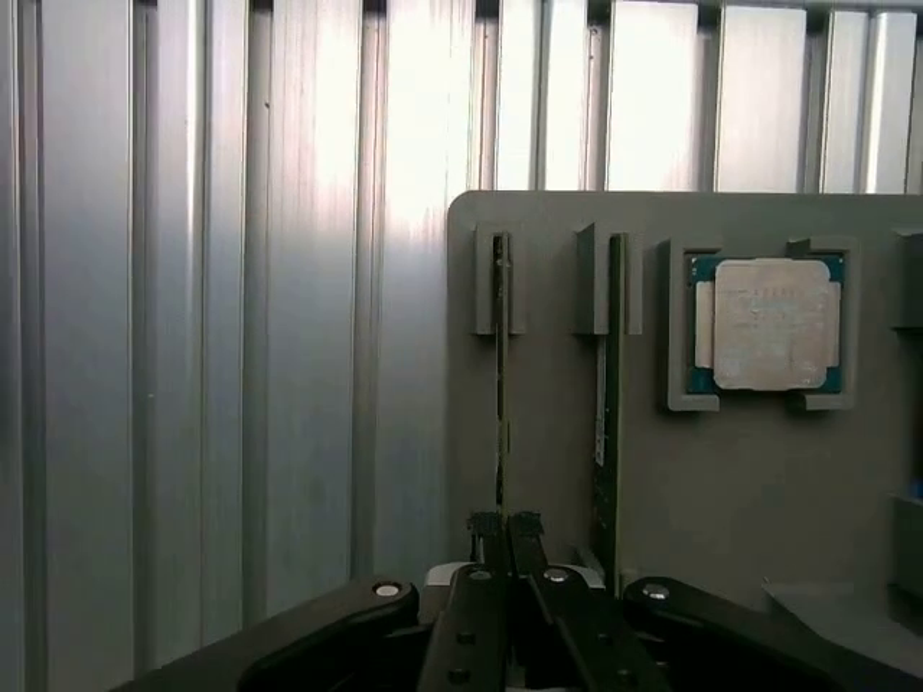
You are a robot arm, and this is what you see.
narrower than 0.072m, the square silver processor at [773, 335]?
yep
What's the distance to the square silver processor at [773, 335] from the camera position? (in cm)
18.6cm
